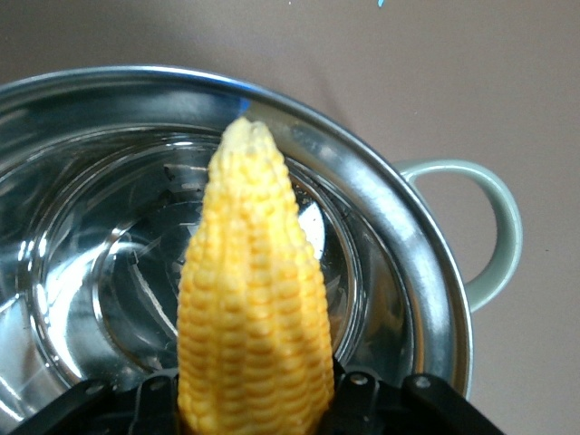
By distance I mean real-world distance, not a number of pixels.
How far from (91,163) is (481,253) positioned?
0.904ft

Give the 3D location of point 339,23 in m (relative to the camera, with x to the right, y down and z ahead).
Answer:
(0.031, -0.130, 0.232)

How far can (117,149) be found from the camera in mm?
157

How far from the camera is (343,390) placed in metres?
0.11

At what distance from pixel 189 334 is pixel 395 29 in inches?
9.27

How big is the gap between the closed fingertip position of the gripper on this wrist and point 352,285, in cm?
5.2

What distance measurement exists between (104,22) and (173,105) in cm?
16.1

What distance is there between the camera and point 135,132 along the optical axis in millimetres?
141

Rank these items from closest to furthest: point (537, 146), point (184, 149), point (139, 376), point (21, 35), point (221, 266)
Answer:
1. point (221, 266)
2. point (184, 149)
3. point (139, 376)
4. point (21, 35)
5. point (537, 146)

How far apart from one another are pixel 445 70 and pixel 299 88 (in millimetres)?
104

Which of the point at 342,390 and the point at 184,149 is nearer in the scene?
the point at 342,390

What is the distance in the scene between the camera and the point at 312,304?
0.10 m

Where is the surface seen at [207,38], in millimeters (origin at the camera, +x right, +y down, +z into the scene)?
(-55, -117, 226)

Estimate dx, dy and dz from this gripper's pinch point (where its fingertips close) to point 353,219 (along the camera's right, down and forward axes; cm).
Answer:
(3.6, -5.9, -1.8)

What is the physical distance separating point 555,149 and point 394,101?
13.3 cm

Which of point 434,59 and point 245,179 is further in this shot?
point 434,59

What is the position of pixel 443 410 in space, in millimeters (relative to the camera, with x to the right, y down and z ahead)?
(41, 52, 94)

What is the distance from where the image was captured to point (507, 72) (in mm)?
249

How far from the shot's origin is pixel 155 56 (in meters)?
0.23

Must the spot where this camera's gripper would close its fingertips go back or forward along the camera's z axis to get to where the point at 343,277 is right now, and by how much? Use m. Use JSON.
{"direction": "forward", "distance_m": 0.020}

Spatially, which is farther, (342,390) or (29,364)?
(29,364)

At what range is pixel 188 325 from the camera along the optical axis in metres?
0.09

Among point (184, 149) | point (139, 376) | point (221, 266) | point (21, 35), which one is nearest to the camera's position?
point (221, 266)

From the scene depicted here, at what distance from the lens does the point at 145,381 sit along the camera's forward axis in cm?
11.0

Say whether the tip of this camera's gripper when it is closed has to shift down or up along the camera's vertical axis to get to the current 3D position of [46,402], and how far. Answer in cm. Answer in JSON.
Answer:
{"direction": "down", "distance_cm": 3.6}

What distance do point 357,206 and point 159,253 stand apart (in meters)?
0.13

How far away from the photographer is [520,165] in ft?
0.87
